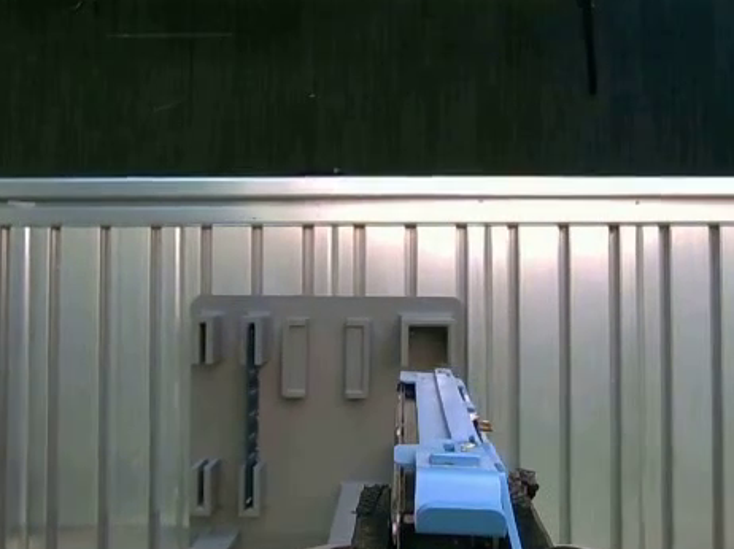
the surface at (593,399) or the surface at (434,127) nearer to camera the surface at (593,399)
Camera-to-surface at (593,521) range? A rough figure will do. approx. 482 millimetres
Which is nearer to us in this shot, the surface at (37,142) or the surface at (642,459)? the surface at (642,459)
Tell me: the surface at (350,88) or the surface at (521,424), which is nearer the camera? the surface at (521,424)
